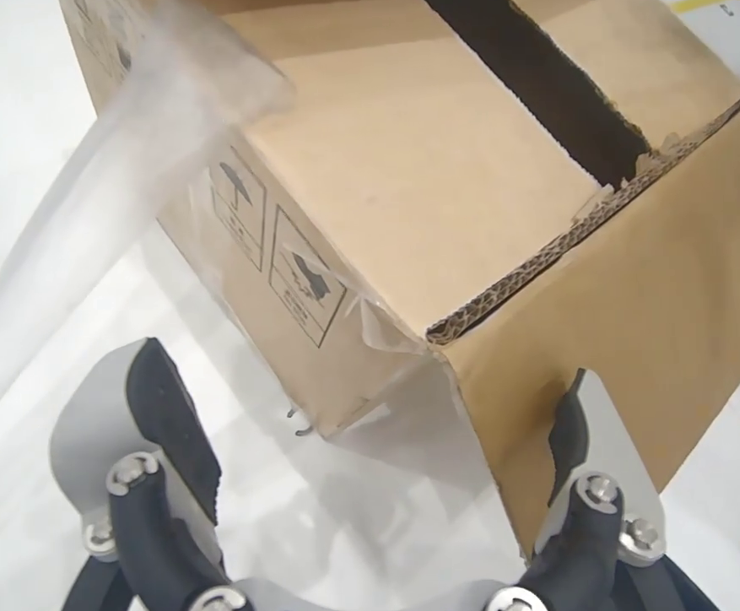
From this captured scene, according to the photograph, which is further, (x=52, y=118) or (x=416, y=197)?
(x=52, y=118)

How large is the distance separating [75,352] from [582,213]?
0.26 metres

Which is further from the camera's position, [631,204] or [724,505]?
[724,505]

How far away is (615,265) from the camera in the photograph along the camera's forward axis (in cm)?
14.0

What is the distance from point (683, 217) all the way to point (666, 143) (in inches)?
1.95

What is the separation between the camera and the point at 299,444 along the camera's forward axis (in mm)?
235

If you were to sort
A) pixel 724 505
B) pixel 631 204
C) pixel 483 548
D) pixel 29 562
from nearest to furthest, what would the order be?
1. pixel 631 204
2. pixel 29 562
3. pixel 483 548
4. pixel 724 505

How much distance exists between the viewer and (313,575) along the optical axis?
0.667 feet

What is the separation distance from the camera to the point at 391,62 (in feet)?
0.48

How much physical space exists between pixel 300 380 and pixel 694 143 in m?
0.22

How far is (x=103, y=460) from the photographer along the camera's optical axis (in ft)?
0.26

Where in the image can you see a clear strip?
(70, 191)

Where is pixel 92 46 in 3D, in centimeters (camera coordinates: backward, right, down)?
(-18.2, -12.4, -11.5)

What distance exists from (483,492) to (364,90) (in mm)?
235

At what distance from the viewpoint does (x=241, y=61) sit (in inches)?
4.49

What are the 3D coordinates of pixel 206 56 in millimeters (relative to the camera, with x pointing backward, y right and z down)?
(-114, -45, -68)

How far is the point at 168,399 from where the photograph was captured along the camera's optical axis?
9.9 cm

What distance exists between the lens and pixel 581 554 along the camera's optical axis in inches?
2.52
